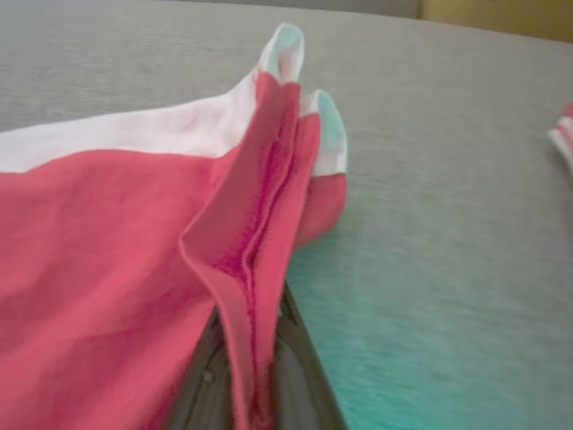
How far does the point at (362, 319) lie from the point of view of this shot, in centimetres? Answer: 12 centimetres
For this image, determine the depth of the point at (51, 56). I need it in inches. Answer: 8 inches
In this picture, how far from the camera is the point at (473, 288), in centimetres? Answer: 13 centimetres
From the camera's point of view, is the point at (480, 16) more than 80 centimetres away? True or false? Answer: False
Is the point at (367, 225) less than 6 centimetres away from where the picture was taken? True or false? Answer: False
